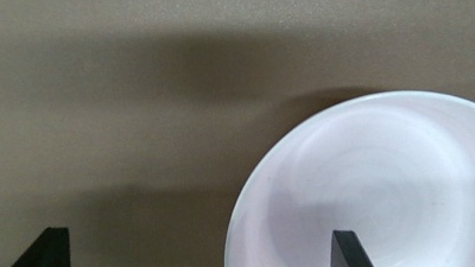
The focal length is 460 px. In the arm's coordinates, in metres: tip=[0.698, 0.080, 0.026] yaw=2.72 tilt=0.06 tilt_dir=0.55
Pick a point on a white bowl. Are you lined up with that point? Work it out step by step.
White bowl: pixel (457, 207)
Going straight down, the gripper lands at: (210, 193)
Error right in the image: about 0.107 m
Error up in the image: about -0.005 m
Image right, in the arm's axes = (cos(yaw), sin(yaw)) = (cos(2.72), sin(2.72)) = (-0.912, 0.409)
Image up, in the arm's axes = (-sin(yaw), cos(yaw)) = (-0.409, -0.912)
Move = error right * image right + error up * image up = 0.107 * (-0.912, 0.409) + (-0.005) * (-0.409, -0.912) = (-0.096, 0.048) m
Target = tip + move = (0.698, 0.080) + (-0.096, 0.048) = (0.602, 0.128) m
Length of the move = sqrt((-0.096)^2 + 0.048^2) = 0.107 m
Lined up (within 0.02 m)? 0.107 >= 0.02, so no
